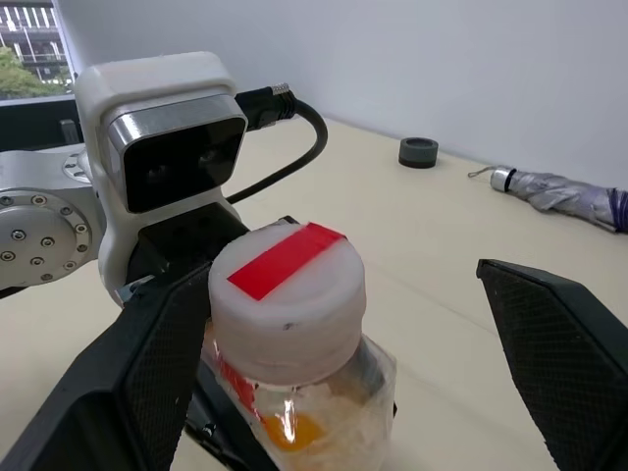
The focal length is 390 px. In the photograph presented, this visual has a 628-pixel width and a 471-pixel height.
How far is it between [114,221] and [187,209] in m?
0.03

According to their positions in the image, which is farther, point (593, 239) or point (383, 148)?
point (383, 148)

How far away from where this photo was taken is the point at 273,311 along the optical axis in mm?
89

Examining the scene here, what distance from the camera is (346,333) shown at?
3.80 inches

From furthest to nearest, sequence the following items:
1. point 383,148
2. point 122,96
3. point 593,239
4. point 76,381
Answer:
point 383,148
point 593,239
point 122,96
point 76,381

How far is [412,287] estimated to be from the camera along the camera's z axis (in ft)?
1.23

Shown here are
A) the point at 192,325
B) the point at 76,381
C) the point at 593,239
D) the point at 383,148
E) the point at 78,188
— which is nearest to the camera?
the point at 76,381

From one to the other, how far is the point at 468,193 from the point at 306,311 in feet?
1.74

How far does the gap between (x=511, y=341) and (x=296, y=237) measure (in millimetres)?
58

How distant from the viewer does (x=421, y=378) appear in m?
0.29

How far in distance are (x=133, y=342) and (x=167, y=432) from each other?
1.9 cm

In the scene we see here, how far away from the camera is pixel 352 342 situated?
102mm

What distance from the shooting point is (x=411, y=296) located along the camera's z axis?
0.36m

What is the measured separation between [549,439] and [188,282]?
77 millimetres

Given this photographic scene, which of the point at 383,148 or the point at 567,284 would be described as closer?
the point at 567,284

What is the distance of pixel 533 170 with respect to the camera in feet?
1.97

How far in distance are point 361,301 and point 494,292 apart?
0.03 meters

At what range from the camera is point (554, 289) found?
7.5 cm

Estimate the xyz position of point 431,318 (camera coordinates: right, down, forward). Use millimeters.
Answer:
(108, 72, 339)

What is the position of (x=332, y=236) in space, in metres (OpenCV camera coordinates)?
(0.006, 0.000, 0.107)

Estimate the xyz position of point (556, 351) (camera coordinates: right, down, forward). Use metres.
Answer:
(0.046, 0.021, 0.071)

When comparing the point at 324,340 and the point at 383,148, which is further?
the point at 383,148

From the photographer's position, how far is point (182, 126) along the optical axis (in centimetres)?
11.7
